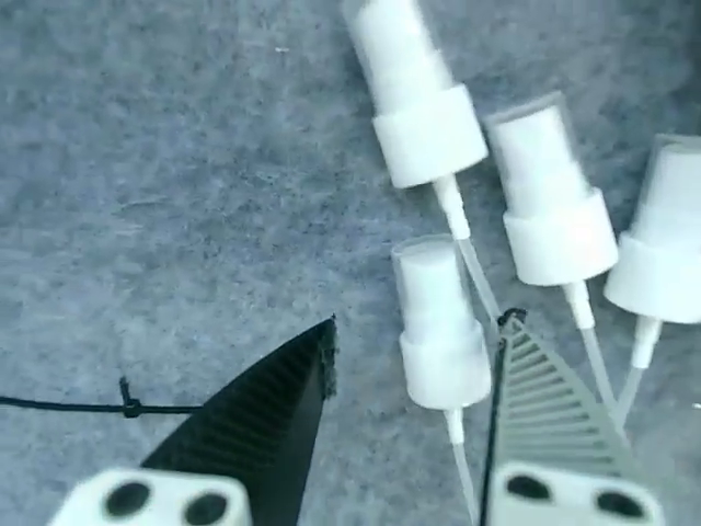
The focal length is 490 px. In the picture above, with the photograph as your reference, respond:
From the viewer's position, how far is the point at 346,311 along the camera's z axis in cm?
14.2

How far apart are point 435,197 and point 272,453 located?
0.074 m

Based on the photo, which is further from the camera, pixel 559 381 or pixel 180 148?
pixel 180 148

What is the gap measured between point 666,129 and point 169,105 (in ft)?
0.403

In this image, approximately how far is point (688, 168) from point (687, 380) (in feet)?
0.221

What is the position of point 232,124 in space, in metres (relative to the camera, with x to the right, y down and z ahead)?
(-0.030, -0.035, 0.127)

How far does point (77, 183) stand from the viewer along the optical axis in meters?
0.137

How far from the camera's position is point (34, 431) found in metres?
0.168

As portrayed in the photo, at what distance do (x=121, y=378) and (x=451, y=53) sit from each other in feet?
0.444

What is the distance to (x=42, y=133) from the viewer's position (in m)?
0.133

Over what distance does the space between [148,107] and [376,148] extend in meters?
0.060

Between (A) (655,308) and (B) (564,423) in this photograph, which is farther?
(A) (655,308)

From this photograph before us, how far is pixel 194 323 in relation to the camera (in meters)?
0.148

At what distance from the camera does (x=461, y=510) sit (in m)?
0.163

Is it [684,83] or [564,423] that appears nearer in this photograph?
[564,423]

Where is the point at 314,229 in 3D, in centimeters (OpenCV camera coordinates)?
(-1.0, -0.9, 13.5)

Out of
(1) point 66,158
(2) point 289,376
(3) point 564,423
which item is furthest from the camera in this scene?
(1) point 66,158

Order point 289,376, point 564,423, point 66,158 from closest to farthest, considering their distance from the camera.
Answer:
point 564,423, point 289,376, point 66,158

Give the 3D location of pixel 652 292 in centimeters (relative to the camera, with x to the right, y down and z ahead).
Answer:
(7.0, 0.7, 11.5)

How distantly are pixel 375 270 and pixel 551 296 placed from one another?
0.160ft

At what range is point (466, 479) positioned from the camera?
159 mm

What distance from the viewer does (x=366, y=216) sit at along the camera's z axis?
0.435 feet

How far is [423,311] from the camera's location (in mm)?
124
